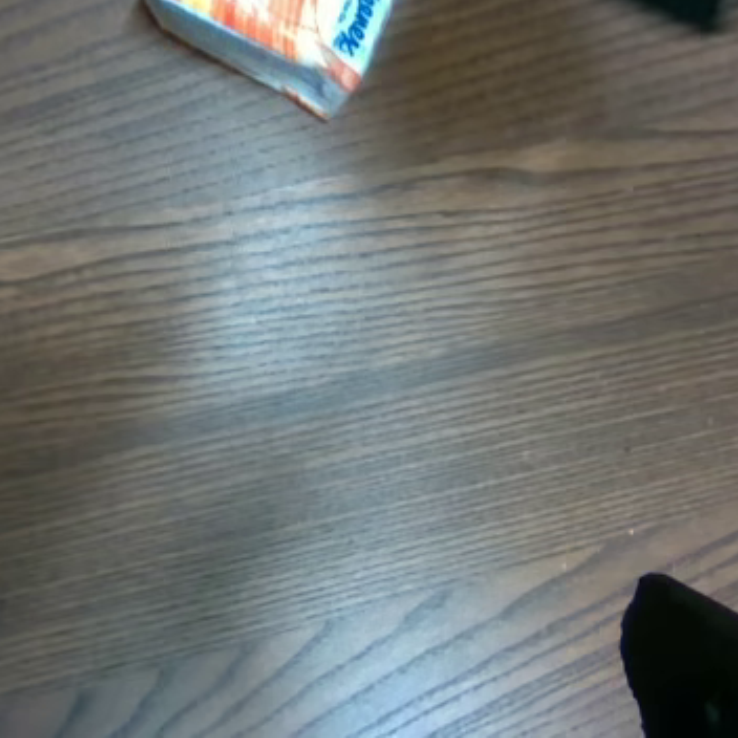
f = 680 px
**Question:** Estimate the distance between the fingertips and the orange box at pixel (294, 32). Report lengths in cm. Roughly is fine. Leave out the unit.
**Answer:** 18

